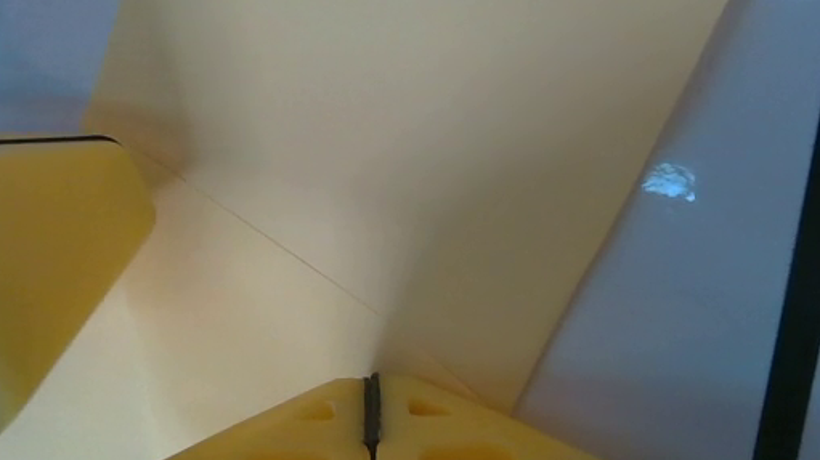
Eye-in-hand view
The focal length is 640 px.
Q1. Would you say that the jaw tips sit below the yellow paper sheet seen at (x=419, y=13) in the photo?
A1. yes

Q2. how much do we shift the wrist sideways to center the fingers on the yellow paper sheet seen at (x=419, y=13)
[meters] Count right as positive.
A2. 0.006

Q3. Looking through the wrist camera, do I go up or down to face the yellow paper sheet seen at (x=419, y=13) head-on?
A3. up

